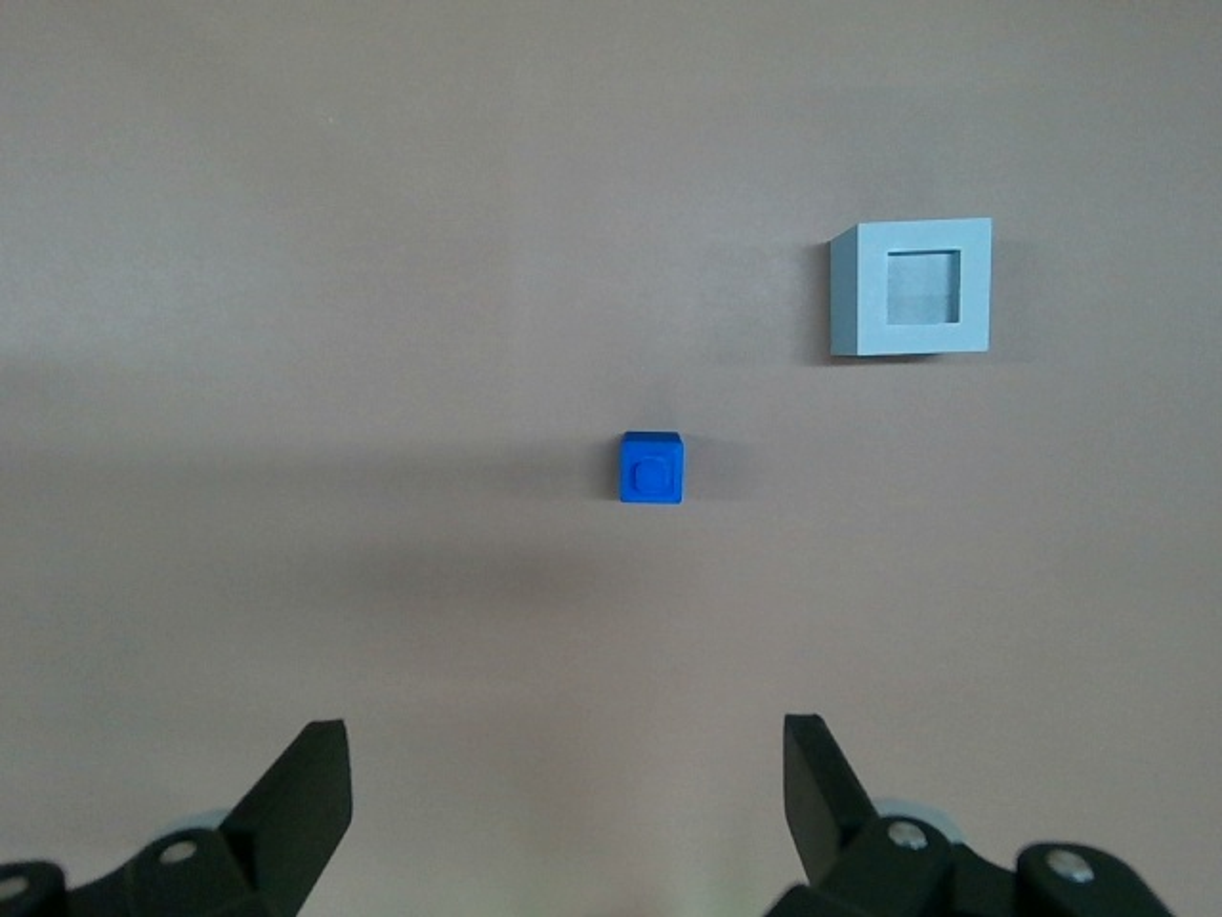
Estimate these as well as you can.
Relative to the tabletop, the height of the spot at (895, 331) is 3.2 in.
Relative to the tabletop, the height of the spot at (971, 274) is 3.1 in.
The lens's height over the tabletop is 23.7 in.
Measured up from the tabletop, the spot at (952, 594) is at 0.0 in.
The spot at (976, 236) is 3.1 in above the tabletop.
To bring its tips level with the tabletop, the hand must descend 18.0 in.
